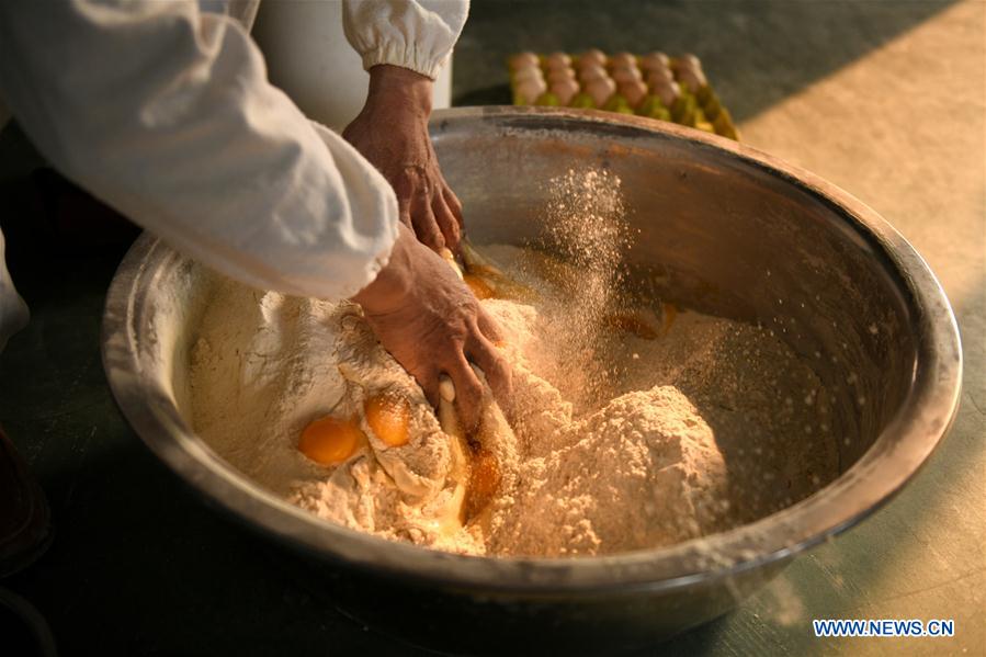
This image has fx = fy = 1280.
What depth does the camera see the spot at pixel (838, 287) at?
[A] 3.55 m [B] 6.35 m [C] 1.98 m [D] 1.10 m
[D]
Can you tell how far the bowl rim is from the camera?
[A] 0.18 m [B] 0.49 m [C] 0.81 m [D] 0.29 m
[C]
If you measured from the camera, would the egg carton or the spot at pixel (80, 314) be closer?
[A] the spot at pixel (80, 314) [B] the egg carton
[A]
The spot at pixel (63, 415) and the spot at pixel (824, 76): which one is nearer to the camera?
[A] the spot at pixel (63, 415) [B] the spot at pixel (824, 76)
[A]
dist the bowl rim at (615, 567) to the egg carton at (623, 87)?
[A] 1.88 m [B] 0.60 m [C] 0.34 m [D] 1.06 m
[D]
